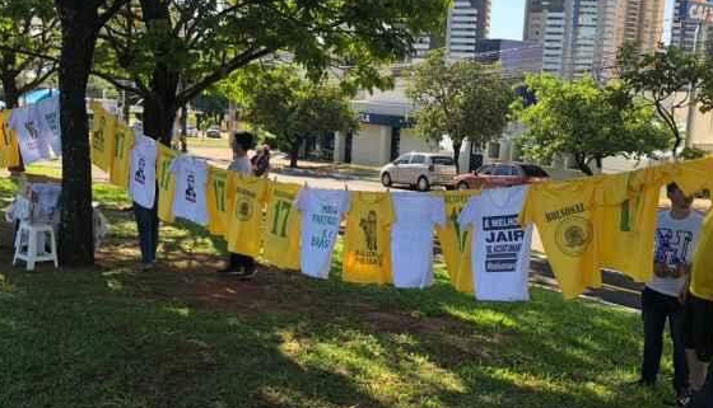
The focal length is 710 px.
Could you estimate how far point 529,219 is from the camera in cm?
519

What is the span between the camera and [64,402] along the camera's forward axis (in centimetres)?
444

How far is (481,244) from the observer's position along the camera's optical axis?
5471 mm

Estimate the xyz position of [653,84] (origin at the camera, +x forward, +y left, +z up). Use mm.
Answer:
(20884, -8816, 3550)

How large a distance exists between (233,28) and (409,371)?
5289mm

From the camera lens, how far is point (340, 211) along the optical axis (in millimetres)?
6273

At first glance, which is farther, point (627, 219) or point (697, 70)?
point (697, 70)

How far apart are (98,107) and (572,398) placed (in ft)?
20.3

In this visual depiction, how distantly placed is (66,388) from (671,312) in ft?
13.5

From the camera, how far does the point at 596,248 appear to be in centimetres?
484

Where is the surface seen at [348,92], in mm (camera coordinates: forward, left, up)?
(12187, 141, 1926)

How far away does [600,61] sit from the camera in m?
28.8

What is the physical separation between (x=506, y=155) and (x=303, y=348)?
36.4m

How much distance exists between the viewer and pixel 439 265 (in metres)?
10.9

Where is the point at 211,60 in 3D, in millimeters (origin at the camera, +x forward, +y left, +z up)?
(10664, 2165, 2157)

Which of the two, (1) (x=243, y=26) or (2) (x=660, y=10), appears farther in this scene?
(2) (x=660, y=10)

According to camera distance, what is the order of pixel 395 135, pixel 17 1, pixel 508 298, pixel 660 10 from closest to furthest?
pixel 508 298, pixel 17 1, pixel 660 10, pixel 395 135

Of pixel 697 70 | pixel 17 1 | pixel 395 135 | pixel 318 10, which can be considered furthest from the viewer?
pixel 395 135

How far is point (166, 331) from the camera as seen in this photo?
6.02 m

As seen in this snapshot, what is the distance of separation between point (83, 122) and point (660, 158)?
88.7 ft

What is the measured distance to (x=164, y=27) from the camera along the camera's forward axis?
9.50 meters

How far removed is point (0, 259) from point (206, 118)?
53.3 metres

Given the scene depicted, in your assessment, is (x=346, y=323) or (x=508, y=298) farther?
(x=346, y=323)
